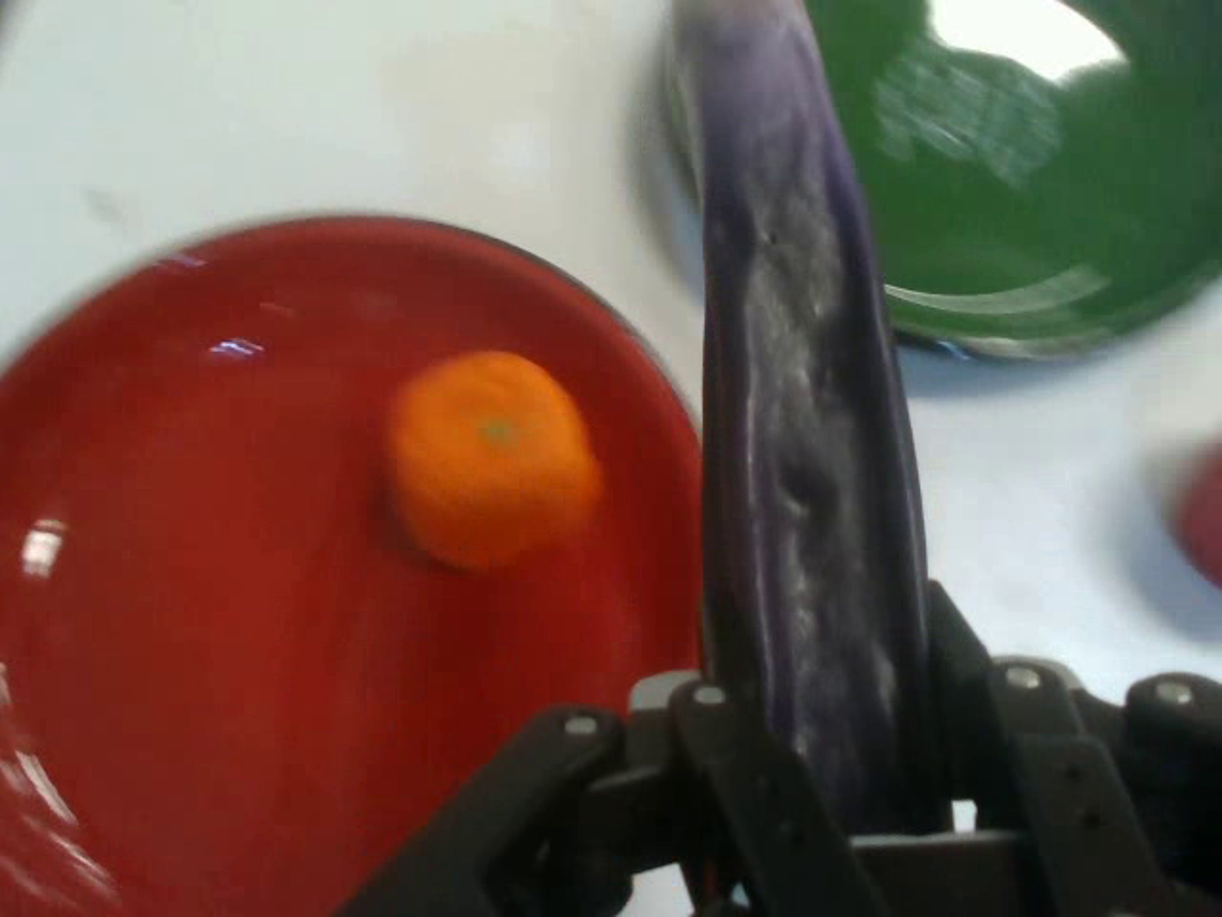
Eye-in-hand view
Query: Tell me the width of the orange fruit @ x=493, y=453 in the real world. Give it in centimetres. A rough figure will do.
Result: It measures about 6 centimetres.
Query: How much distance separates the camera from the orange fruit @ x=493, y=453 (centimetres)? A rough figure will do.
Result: The camera is 33 centimetres from the orange fruit @ x=493, y=453.
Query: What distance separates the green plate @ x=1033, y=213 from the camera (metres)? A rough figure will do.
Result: It's about 0.42 metres away.
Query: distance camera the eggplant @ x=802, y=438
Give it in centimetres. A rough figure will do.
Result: 17 centimetres.
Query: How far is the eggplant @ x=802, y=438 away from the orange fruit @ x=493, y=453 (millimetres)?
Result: Around 175 millimetres, point to point.
